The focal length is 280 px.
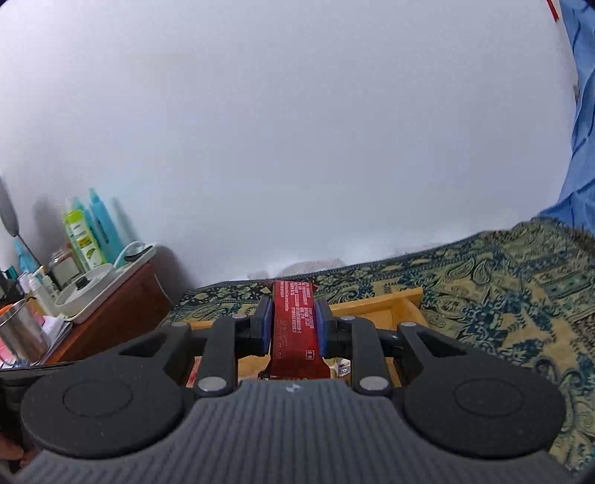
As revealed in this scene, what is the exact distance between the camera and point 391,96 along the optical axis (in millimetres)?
408

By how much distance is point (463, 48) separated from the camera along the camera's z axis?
13.15 inches

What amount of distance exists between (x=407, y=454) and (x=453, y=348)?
0.045 m

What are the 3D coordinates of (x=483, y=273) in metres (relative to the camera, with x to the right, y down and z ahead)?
(0.269, 0.051, 0.329)

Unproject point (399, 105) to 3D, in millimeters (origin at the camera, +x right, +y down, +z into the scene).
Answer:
(177, -226, 411)

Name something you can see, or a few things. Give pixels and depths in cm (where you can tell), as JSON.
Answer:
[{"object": "long red snack bar", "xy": [296, 328], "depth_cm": 11.7}, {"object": "metal cup", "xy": [19, 335]}, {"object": "wooden tray", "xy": [376, 307], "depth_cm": 33.0}]

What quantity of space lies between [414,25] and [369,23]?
0.258 ft

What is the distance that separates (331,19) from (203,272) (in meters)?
0.608

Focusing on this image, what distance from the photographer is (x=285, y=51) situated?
404 mm

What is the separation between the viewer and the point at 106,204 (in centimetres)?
62.2

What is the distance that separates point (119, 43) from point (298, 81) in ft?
1.477

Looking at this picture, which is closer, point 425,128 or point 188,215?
point 425,128

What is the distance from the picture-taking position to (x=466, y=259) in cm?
37.3

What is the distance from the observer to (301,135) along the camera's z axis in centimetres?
46.7

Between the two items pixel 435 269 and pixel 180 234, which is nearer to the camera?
pixel 435 269

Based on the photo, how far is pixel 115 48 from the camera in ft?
1.419

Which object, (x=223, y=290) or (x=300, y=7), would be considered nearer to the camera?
(x=300, y=7)

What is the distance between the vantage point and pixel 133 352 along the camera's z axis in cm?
6.9
